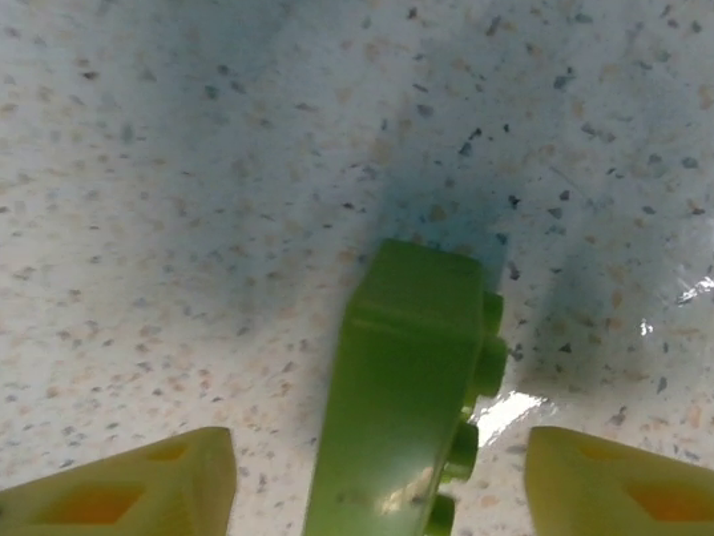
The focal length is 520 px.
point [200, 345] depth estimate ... 0.12 m
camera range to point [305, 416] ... 0.12 m
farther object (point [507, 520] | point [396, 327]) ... point [507, 520]
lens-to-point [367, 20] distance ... 0.09 m
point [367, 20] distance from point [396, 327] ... 0.05 m
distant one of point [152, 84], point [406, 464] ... point [152, 84]
